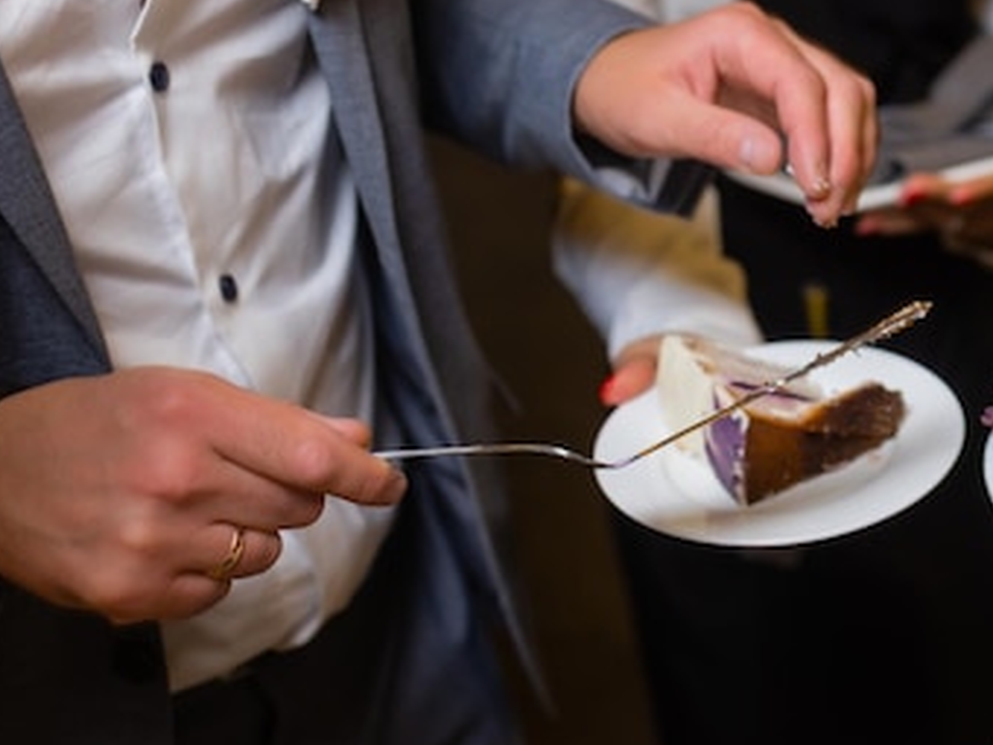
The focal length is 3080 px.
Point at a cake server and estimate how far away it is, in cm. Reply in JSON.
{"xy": [673, 436], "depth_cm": 125.9}
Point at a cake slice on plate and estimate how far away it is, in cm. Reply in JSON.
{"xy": [766, 422], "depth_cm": 134.5}
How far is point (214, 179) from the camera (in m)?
1.299
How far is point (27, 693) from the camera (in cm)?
129.9
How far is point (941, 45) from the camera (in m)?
1.780
